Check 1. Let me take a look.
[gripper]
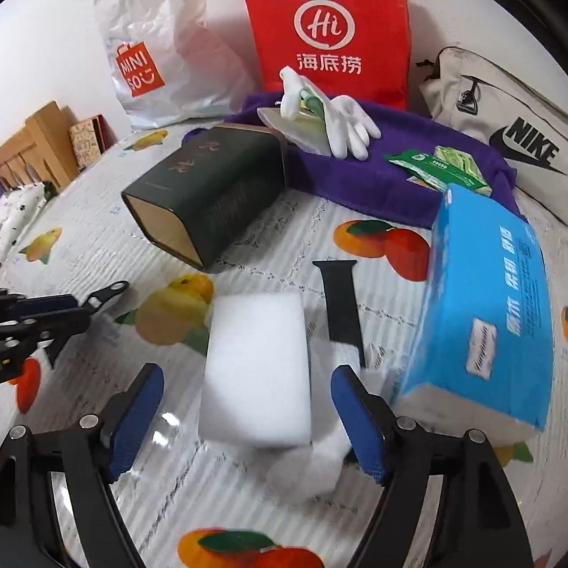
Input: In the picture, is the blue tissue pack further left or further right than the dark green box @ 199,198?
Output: right
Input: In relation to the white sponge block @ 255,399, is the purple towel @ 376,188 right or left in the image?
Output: right
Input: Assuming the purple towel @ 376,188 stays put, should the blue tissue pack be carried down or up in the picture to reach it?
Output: up
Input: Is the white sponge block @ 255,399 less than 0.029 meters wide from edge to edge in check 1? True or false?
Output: false
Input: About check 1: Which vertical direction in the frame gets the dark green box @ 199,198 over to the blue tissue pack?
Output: down
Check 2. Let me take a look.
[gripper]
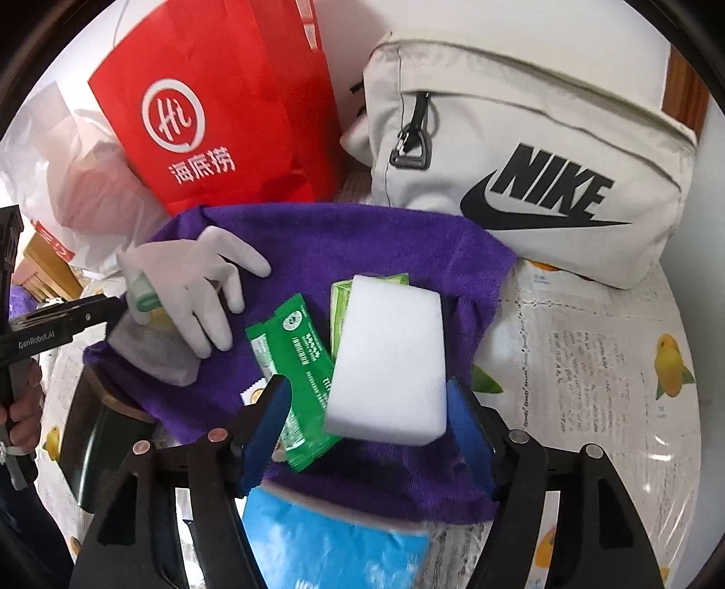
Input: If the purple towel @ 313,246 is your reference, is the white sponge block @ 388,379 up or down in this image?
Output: down
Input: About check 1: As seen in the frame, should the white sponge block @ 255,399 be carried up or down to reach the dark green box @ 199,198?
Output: up
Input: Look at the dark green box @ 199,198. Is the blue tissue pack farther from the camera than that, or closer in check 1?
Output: closer
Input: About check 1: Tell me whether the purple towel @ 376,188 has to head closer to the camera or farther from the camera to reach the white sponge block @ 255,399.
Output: closer
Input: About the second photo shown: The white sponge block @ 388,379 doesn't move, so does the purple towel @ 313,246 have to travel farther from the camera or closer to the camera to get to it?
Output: closer
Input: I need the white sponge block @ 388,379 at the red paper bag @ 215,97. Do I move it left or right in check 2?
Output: left
